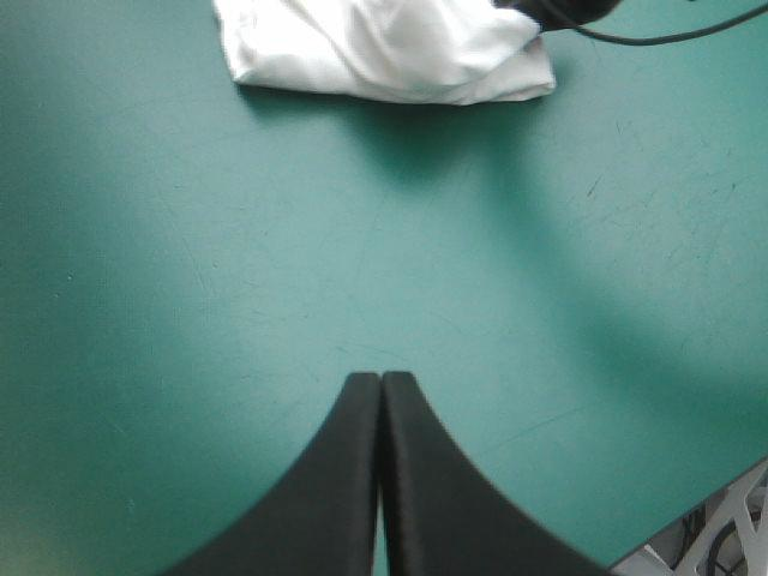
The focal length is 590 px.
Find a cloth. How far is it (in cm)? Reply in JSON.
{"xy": [393, 51], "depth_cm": 42.4}
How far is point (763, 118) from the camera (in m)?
0.532
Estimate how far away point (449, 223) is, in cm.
44.6
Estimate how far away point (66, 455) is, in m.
0.355
